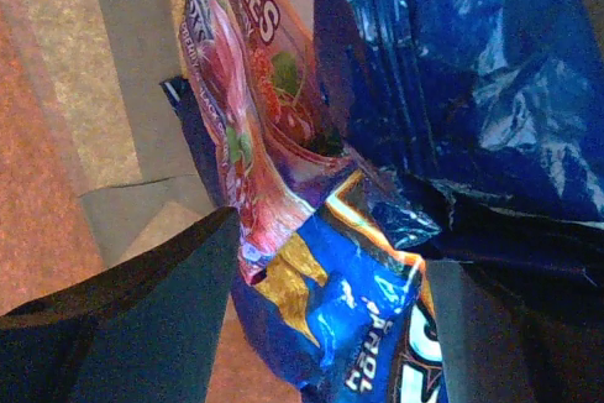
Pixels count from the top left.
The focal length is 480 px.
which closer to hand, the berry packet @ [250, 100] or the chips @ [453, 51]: The berry packet.
